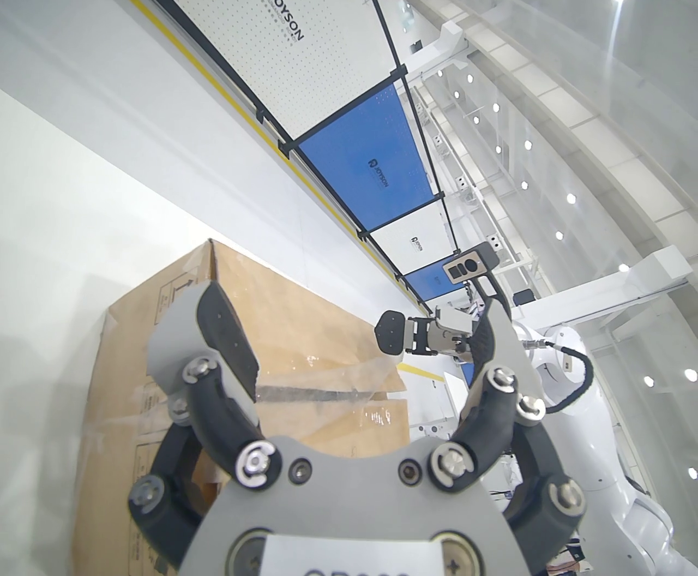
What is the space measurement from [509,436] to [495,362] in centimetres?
2.4

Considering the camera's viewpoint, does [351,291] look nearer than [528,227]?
Yes

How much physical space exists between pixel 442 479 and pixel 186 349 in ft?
0.259

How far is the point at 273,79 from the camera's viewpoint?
179.0 centimetres

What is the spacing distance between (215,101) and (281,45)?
0.572 metres

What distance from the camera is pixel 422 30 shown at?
5.104 m

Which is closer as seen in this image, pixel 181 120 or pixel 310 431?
pixel 310 431

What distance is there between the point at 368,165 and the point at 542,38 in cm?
513.6

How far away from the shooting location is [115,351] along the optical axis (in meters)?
0.208

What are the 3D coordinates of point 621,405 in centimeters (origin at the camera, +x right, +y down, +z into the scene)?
(566.9, 249.9, 506.9)

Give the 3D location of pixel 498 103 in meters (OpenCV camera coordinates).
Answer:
(3.269, -4.230, 5.720)

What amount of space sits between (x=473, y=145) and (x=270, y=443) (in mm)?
7980

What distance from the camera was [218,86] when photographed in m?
1.647

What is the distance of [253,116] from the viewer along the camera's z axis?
194.4 cm

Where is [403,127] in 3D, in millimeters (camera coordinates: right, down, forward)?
(425, -1412, 2248)

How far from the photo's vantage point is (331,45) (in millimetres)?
1676

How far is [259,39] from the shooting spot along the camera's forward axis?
1572 mm

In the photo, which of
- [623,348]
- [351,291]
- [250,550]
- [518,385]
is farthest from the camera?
[623,348]

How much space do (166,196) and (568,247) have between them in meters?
7.445

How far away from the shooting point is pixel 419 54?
5.025 m

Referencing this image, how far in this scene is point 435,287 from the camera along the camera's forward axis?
4846mm

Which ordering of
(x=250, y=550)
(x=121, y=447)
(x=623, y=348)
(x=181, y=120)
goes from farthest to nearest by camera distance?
(x=623, y=348) > (x=181, y=120) > (x=121, y=447) > (x=250, y=550)
